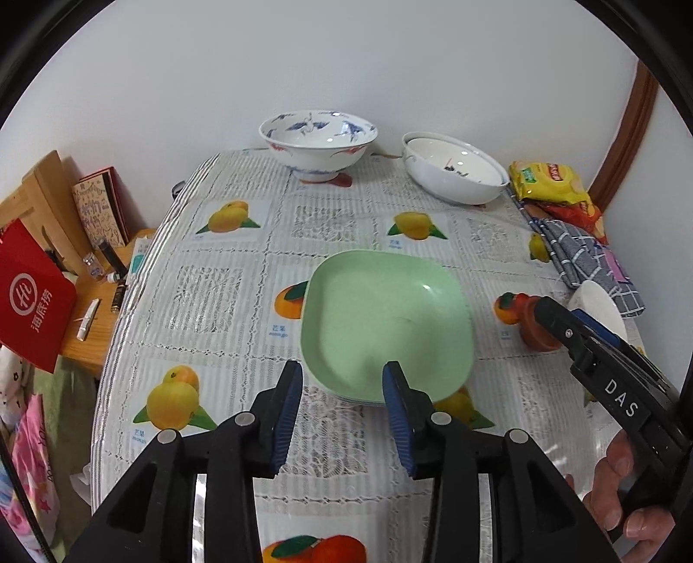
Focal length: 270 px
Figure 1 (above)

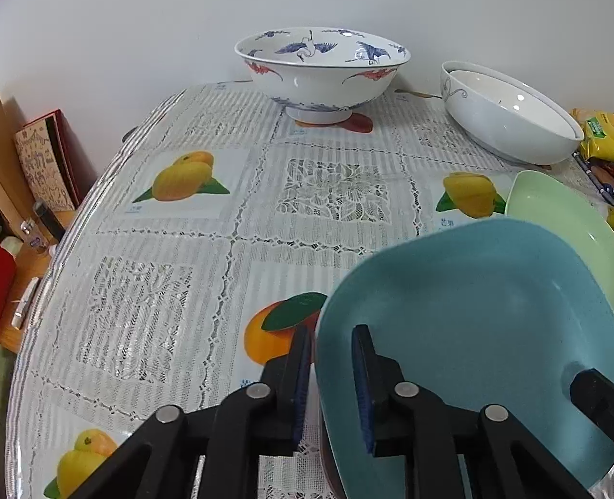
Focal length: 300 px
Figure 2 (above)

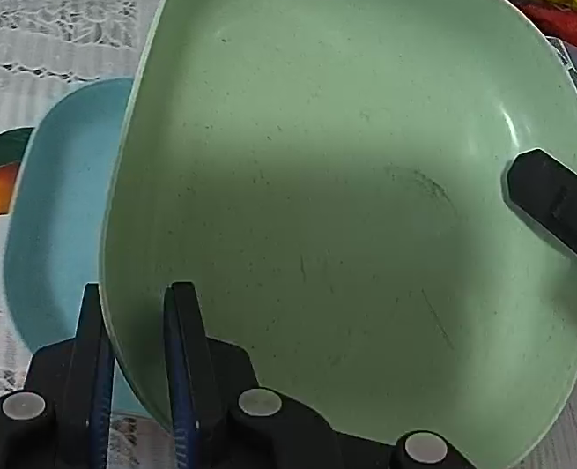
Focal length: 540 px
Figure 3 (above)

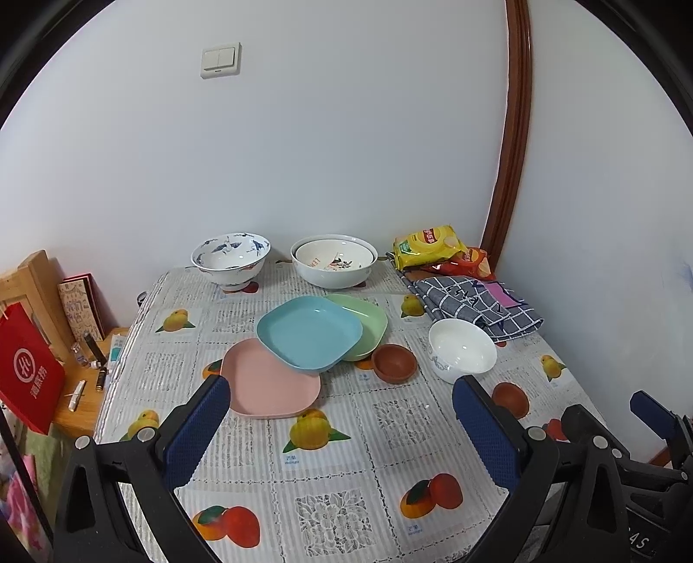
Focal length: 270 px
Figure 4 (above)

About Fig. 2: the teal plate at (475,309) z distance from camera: 5.2 in
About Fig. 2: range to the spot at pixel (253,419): 2.7 in
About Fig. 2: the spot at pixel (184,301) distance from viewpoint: 6.6 in
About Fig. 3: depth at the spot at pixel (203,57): 5.5 in
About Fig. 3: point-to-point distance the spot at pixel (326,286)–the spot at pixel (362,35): 3.0 in
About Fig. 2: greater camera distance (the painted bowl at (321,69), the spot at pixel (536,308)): the painted bowl at (321,69)
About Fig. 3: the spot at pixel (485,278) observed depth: 6.5 in
